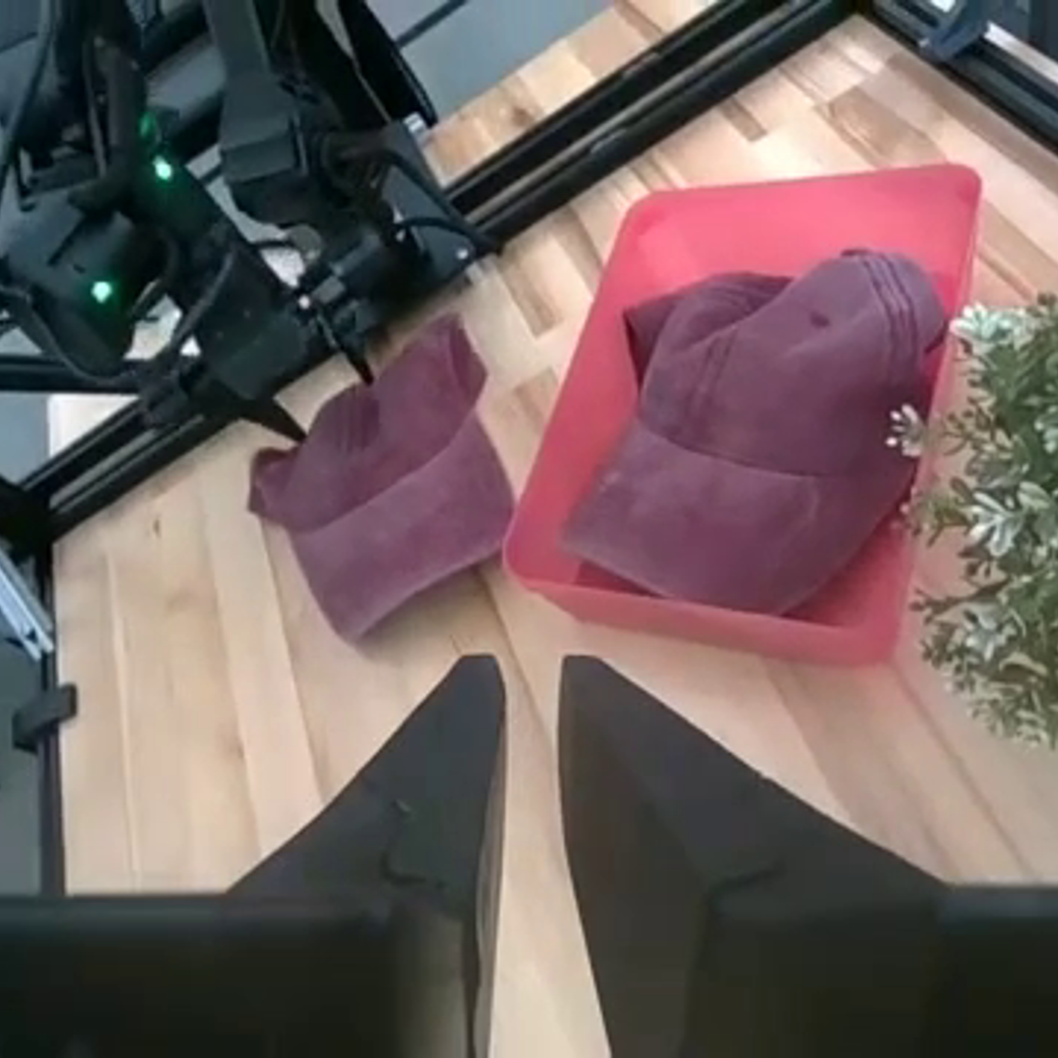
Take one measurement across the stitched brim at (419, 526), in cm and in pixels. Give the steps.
Actual size ≈ 13.7 cm
Endpoints: (315, 596), (503, 471)
Size in the image = sqrt((503 - 315)^2 + (596 - 471)^2) = 226 px
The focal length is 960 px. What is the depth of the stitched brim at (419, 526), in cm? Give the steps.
Distance = focal length * actual size / size in the image = 960 * 13.7 / 226 = 58.2 cm
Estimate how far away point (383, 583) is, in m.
0.55
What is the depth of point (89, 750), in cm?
66.0
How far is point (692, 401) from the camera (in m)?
0.46
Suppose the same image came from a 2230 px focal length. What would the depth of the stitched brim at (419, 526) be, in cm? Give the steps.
Distance = focal length * actual size / size in the image = 2230 * 13.7 / 226 = 135.2 cm
